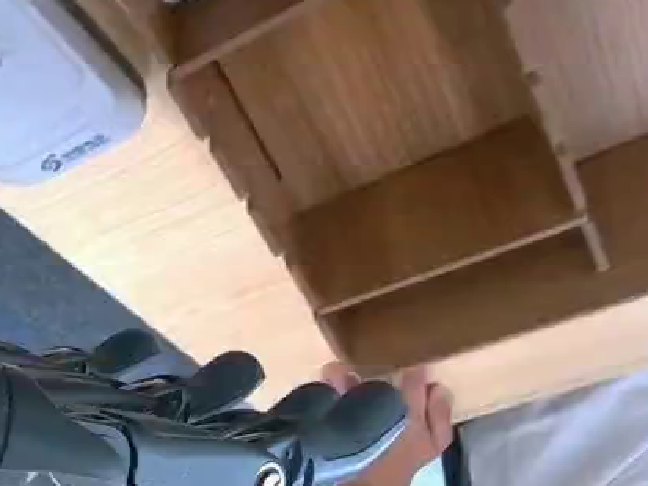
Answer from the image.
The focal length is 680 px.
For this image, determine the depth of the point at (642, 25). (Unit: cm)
Roughly 25.2cm from the viewpoint.

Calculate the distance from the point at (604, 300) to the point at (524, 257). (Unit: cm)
Best guess: 3.2cm.

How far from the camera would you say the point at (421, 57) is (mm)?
Close to 256mm.

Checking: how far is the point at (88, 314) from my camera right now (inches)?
It's about 74.4in away.

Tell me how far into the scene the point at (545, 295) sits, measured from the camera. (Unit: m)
Roughly 0.255m.

